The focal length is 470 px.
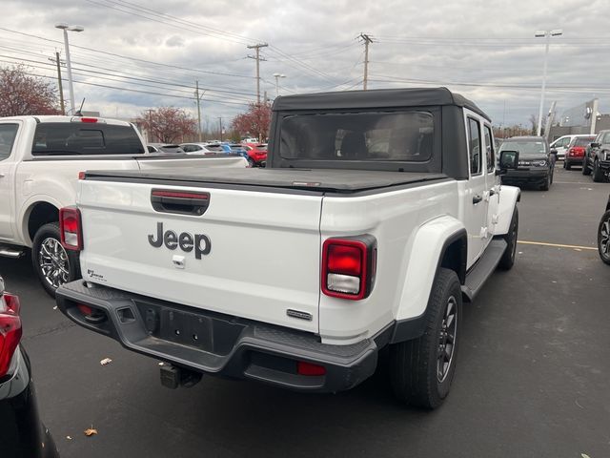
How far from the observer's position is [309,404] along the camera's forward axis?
330cm

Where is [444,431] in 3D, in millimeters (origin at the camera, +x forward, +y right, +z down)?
(2949, 869, 1260)

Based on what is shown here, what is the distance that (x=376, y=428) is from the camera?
9.83 feet

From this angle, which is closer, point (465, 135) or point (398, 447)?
point (398, 447)

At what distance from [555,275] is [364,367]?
202 inches

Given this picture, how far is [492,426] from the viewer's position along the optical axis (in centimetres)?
300

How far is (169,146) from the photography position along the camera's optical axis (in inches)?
422

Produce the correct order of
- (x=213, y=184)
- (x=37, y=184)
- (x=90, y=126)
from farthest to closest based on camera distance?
(x=90, y=126), (x=37, y=184), (x=213, y=184)

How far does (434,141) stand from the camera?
12.7 ft

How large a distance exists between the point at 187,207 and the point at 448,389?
218cm

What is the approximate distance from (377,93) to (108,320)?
2812mm

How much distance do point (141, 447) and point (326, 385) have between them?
1.36 m

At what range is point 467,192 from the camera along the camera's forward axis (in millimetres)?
3832

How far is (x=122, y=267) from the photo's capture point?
2.91 metres

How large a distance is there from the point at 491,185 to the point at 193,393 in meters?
3.62

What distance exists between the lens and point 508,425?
3.01 metres

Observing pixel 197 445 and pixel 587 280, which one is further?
pixel 587 280

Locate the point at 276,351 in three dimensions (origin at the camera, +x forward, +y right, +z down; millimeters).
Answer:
(2268, -134, 586)

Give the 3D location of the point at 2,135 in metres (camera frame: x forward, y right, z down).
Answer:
(5.84, -3.73, -1.16)

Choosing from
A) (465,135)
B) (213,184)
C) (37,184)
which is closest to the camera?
(213,184)

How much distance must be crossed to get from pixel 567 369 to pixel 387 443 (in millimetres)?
1825

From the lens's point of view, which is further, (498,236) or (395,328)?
(498,236)

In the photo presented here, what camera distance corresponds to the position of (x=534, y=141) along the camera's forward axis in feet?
53.9
